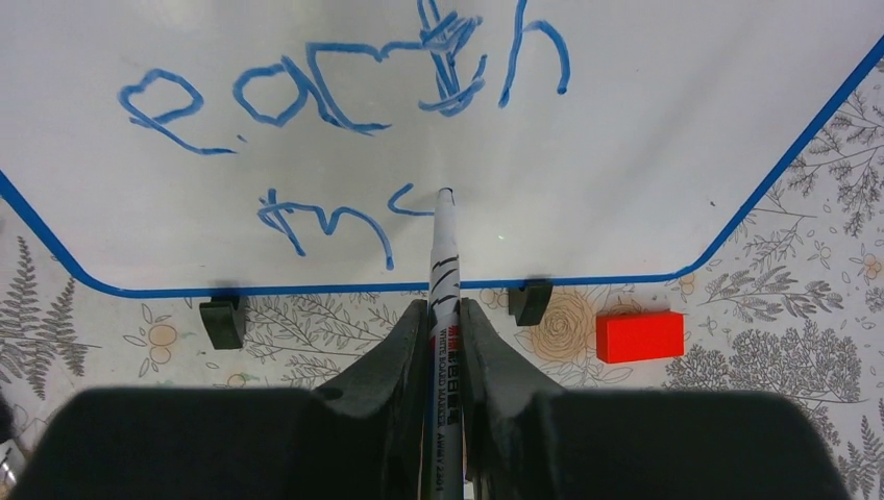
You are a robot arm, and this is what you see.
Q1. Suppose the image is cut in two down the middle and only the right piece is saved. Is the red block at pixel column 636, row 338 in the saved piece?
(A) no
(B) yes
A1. B

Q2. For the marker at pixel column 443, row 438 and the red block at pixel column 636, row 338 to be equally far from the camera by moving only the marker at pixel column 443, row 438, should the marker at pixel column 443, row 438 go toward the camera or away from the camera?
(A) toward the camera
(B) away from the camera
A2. B

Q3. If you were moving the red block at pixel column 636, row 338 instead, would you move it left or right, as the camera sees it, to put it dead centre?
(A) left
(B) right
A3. A

